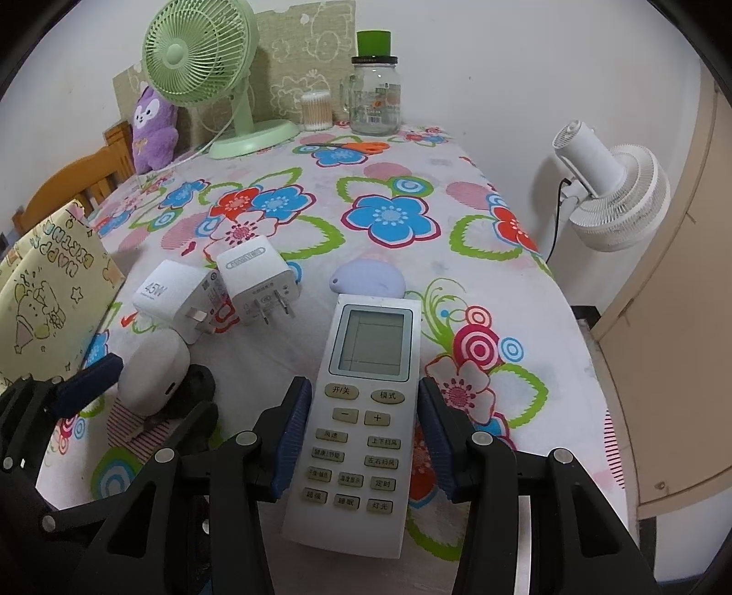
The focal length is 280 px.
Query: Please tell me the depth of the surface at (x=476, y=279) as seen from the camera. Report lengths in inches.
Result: Close to 7.0 in.
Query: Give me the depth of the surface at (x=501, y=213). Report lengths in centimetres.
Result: It's 23.5 cm away.
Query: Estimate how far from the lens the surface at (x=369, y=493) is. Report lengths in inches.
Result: 3.5 in or so.
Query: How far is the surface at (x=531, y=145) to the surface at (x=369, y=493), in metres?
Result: approx 0.726 m
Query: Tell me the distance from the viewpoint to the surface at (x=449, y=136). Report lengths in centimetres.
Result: 40.4 cm or so.
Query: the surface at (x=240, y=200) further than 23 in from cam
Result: No
